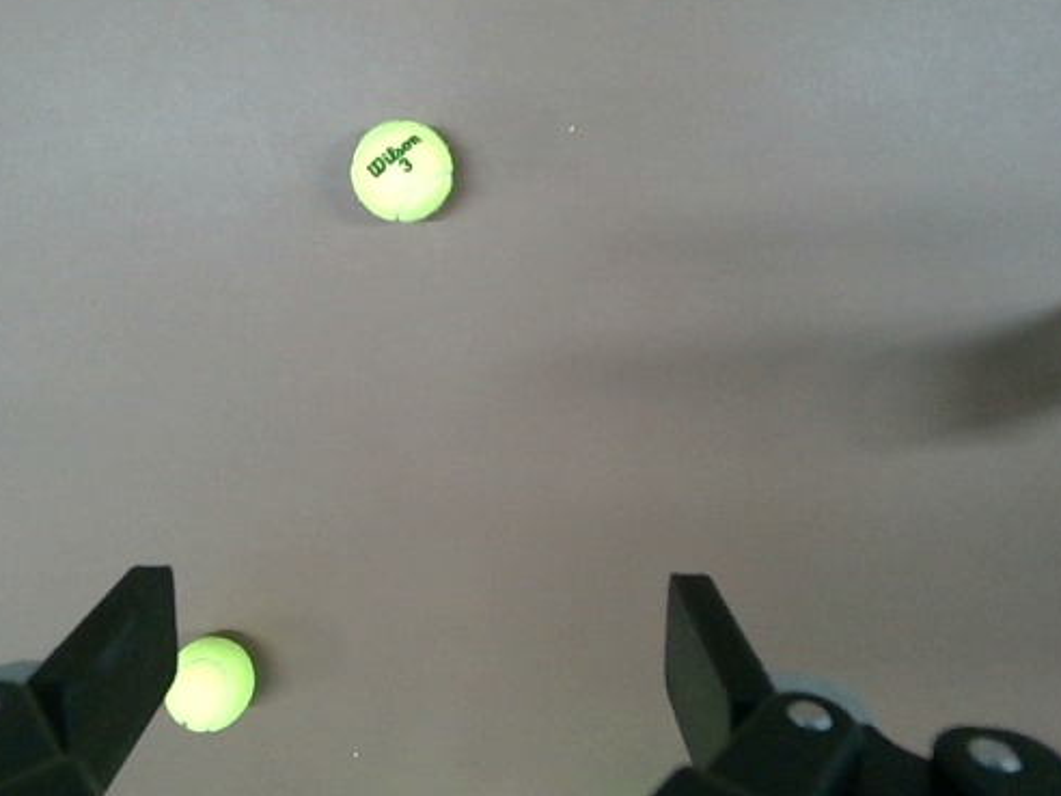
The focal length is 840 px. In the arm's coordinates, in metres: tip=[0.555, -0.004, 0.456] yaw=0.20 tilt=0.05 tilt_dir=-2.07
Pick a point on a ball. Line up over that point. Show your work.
Ball: pixel (404, 165)
Going straight down, the gripper lands at: (480, 311)
Error right in the picture ≈ -0.047 m
Error up in the picture ≈ 0.106 m
Picture right, in the arm's axes = (cos(yaw), sin(yaw)) = (cos(0.20), sin(0.20)) = (0.980, 0.199)
Picture up, in the arm's axes = (-sin(yaw), cos(yaw)) = (-0.199, 0.980)
Move = error right × picture right + error up × picture up = -0.047 × (0.980, 0.199) + 0.106 × (-0.199, 0.980) = (-0.067, 0.095) m
Target = tip + move = (0.555, -0.004) + (-0.067, 0.095) = (0.488, 0.091) m
Distance to move = √((-0.067)² + 0.095²) = 0.116 m
Lined up before moving (within 0.02 m)? 0.116 ≥ 0.02, so no
